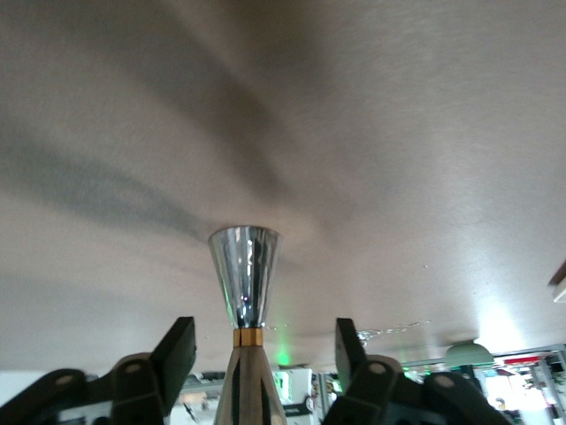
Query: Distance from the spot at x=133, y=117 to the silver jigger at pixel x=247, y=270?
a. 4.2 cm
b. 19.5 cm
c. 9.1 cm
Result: c.
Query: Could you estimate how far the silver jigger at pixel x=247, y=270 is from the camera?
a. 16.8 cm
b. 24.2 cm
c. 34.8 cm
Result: a.
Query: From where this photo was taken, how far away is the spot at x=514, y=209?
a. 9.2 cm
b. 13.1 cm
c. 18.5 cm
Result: c.
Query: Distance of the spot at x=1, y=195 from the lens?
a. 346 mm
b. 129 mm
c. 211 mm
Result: b.
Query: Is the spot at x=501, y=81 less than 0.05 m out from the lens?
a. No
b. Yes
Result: a.
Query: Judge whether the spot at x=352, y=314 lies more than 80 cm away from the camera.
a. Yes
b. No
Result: b.
